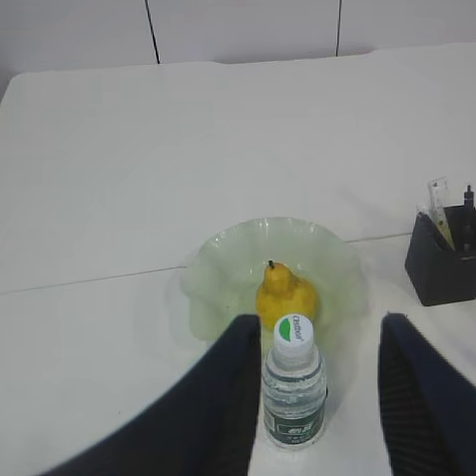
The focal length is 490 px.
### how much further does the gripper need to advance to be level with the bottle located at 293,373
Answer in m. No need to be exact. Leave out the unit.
0.22

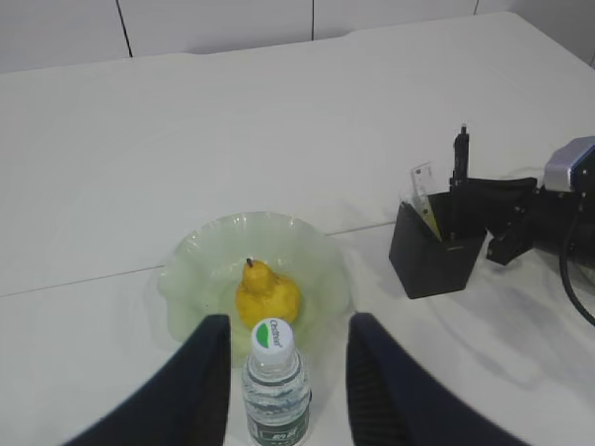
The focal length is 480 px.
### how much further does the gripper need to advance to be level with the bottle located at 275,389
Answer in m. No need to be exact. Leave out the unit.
0.20

